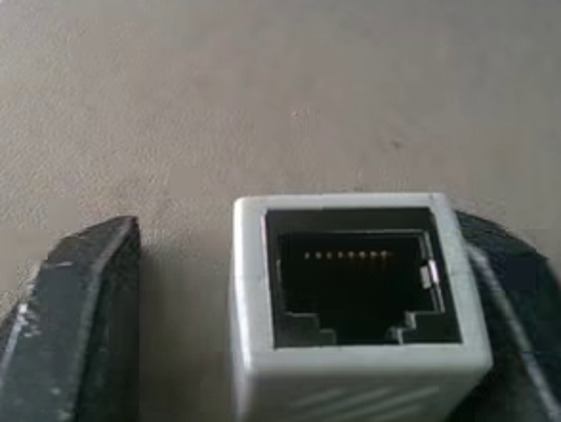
The depth of pixel (203, 285) is 10.1 centimeters.
Between pixel (395, 302) and pixel (331, 8), the one that lies farther from the camera is pixel (331, 8).
Of pixel (149, 136) and pixel (283, 417), the one farther from the camera is pixel (149, 136).
Comparing pixel (201, 105) and pixel (237, 394), the more distant object is pixel (201, 105).
